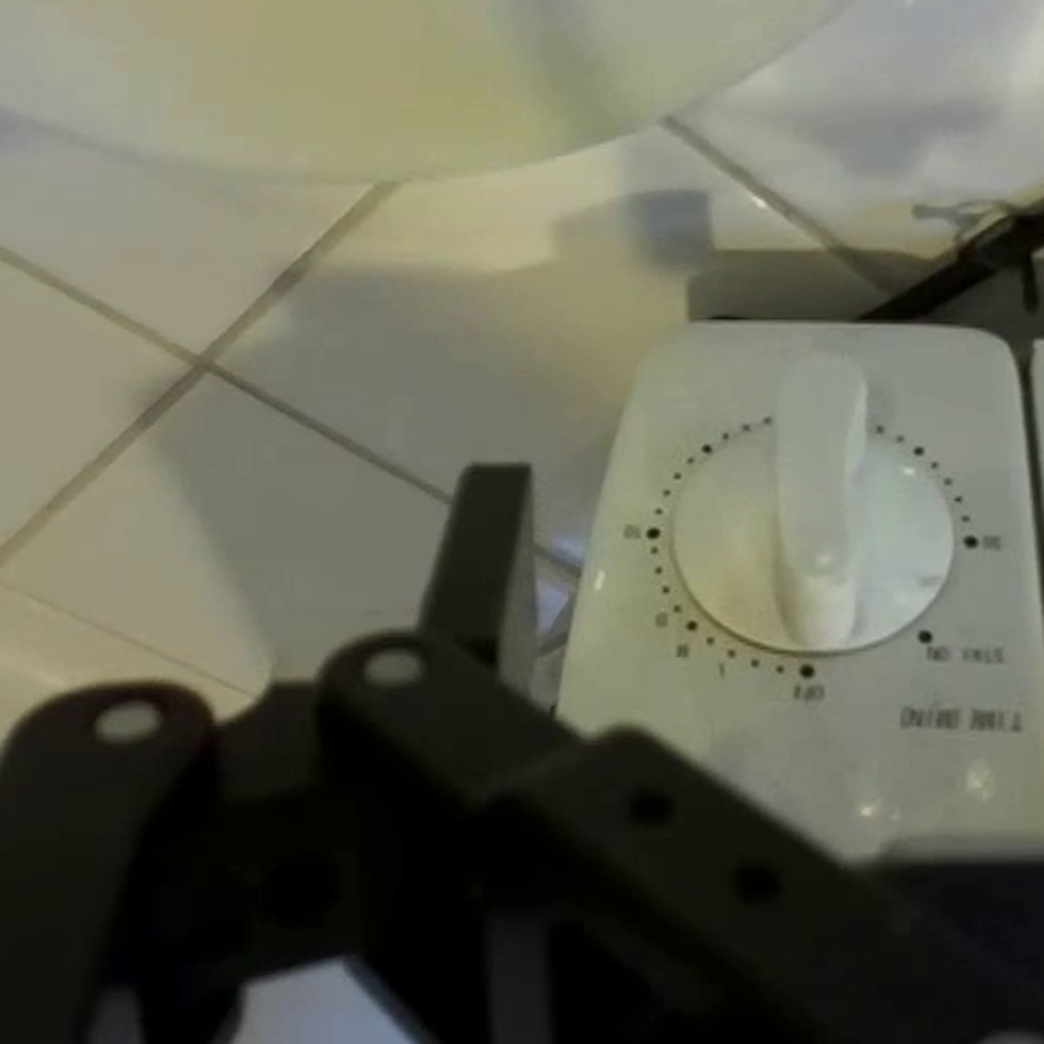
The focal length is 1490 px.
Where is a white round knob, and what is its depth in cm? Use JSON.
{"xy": [817, 552], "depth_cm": 19.1}
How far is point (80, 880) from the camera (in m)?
0.091
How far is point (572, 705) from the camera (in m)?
0.192
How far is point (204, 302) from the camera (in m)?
0.287
